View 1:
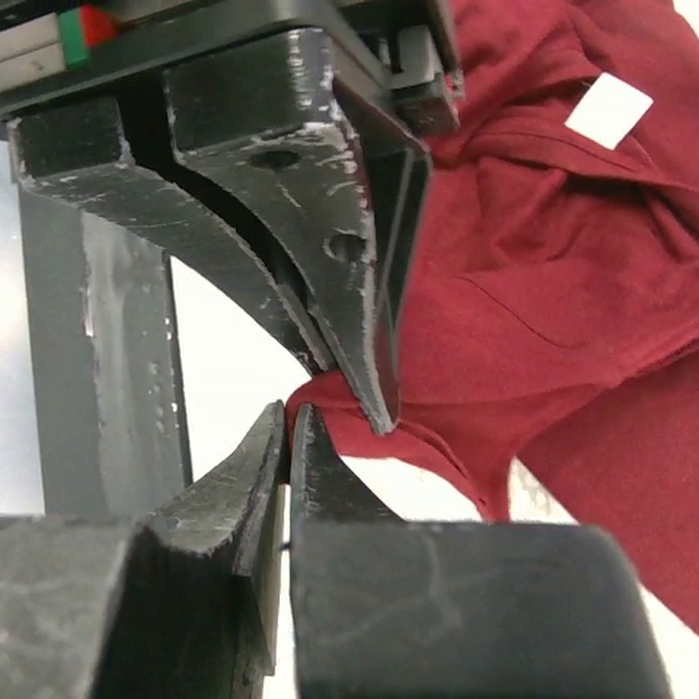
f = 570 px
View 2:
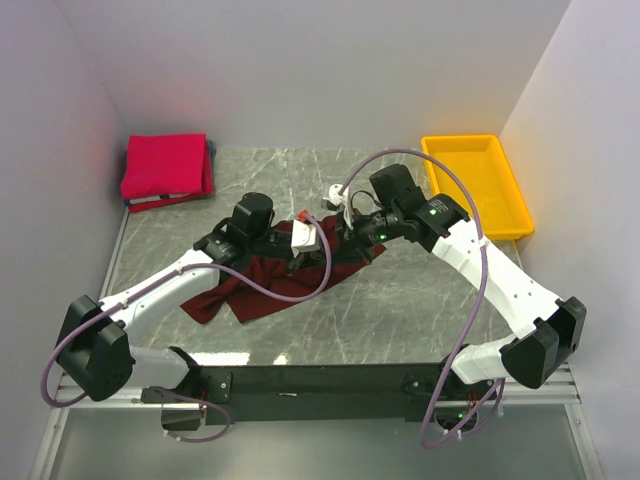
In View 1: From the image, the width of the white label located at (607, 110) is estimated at 1.4 inches.
